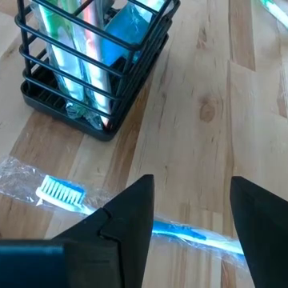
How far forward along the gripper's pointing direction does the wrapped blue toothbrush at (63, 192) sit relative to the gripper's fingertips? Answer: 2.2 in.
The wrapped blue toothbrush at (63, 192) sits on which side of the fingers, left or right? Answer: Left.
